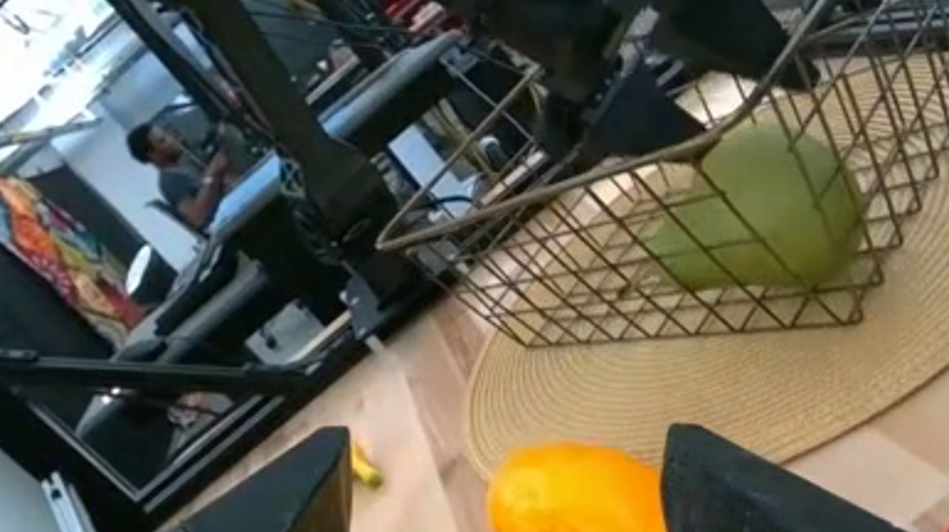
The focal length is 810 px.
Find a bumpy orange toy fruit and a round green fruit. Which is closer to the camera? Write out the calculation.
Bumpy orange toy fruit: pixel (578, 493), depth ≈ 31.5 cm
Round green fruit: pixel (785, 183), depth ≈ 35.2 cm
Compare the depths: 31.5 < 35.2
Answer: bumpy orange toy fruit
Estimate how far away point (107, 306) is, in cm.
444.6
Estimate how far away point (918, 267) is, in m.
0.36
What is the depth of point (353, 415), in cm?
68.1
